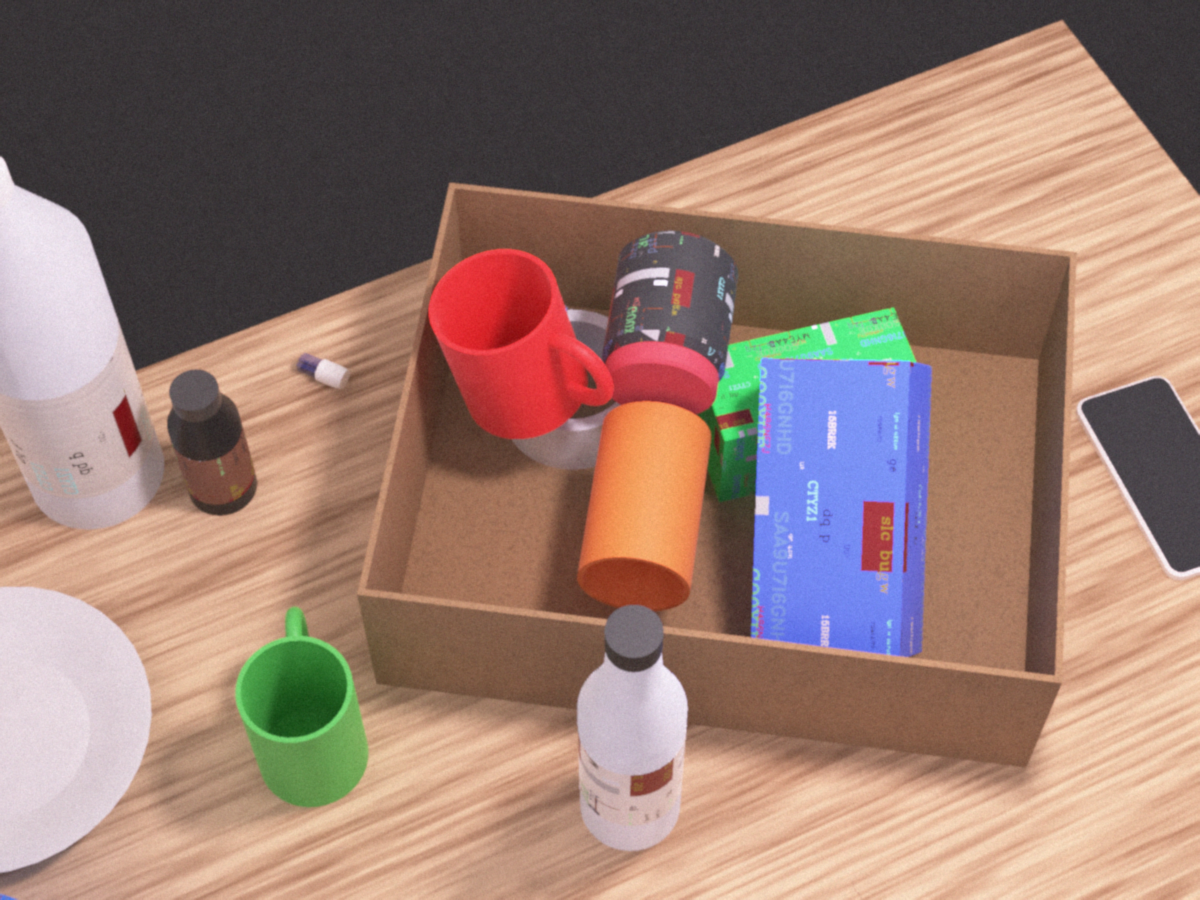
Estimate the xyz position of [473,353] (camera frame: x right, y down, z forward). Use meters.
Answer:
(-0.075, -0.057, 1.274)

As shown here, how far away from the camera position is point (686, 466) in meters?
1.301

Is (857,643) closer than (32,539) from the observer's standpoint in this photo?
Yes

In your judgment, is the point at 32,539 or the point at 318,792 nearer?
the point at 318,792

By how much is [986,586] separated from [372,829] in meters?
0.413

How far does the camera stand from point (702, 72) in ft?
8.802

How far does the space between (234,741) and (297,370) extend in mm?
268

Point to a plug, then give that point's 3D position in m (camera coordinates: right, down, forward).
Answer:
[323, 370], at (-0.184, -0.053, 1.438)

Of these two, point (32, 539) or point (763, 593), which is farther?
point (32, 539)

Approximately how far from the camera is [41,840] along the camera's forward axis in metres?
1.265

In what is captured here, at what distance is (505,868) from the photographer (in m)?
1.272

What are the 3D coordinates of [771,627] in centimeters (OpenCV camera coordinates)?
(10.2, 10.5, 128.1)

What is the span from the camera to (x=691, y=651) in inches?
48.55

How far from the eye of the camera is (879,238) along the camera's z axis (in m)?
1.365

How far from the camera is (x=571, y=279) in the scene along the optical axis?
4.759 ft

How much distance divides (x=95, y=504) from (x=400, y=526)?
0.200 metres

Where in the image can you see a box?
(842,504)

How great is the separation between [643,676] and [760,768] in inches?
8.75

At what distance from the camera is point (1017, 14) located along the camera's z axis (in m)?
2.731
